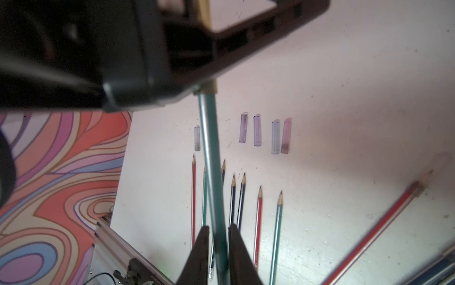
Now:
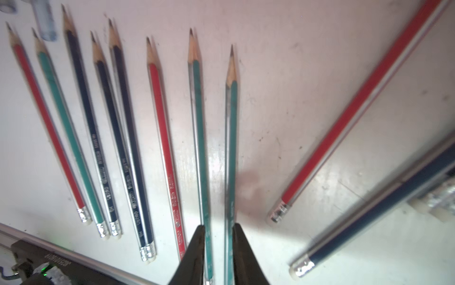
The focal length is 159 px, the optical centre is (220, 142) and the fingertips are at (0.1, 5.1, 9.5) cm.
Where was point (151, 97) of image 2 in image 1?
[256, 211]
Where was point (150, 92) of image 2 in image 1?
[256, 209]
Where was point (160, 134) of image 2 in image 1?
[256, 229]
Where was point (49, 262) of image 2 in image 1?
[153, 281]
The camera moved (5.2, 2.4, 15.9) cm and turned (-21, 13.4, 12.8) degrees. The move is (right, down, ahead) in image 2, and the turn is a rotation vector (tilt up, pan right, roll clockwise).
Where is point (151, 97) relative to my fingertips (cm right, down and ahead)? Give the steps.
In image 1: (256, 211)
Lens distortion: small
Without the rotation = (256, 211) rotated by (21, -13.4, -12.8) degrees = (224, 143)
Disparity in x = 224 - 151 = 73 px
Pixels from centre = 224 - 220 = 4 px
Depth = (focal length × move right - pixels from centre × move ahead) / disparity = (159 × 5.2 - 4 × 15.9) / 73 = (826.8 - 63.6) / 73 = 763.2 / 73 = 10.5 cm
Right of the camera ≈ -4.5 cm
Down from the camera ≈ -2.7 cm
From the fingertips = (right, down, depth) - fingertips = (-4.5, -2.7, 10.5) - (0.1, 5.1, 9.5) = (-4.6, -7.8, 1.0) cm
Would closing now pinch that exact spot? no
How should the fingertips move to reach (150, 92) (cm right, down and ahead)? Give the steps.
In image 1: (256, 209)
Lens distortion: small
Without the rotation = (256, 209) rotated by (21, -13.4, -12.8) degrees = (223, 142)
Disparity in x = 223 - 150 = 73 px
Pixels from centre = 223 - 220 = 3 px
Depth = (focal length × move right - pixels from centre × move ahead) / disparity = (159 × 5.2 - 3 × 15.9) / 73 = (826.8 - 47.7) / 73 = 779.1 / 73 = 10.7 cm
Right of the camera ≈ -4.7 cm
Down from the camera ≈ -3.1 cm
From the fingertips = (right, down, depth) - fingertips = (-4.7, -3.1, 10.7) - (0.1, 5.1, 9.5) = (-4.8, -8.2, 1.2) cm
Would closing now pinch that exact spot? no
